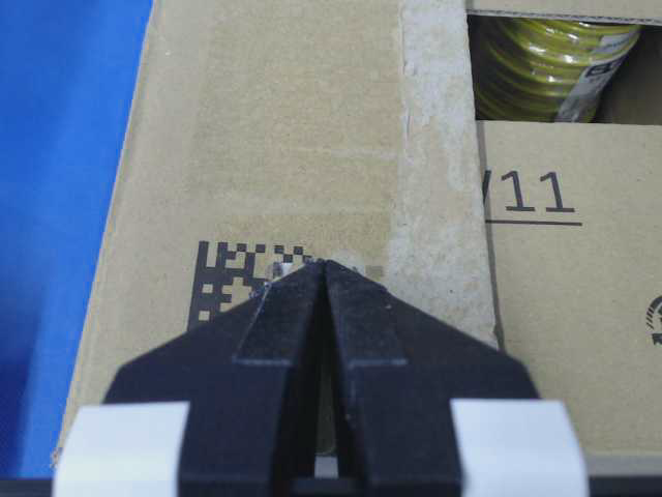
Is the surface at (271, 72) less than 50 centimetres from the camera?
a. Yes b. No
a.

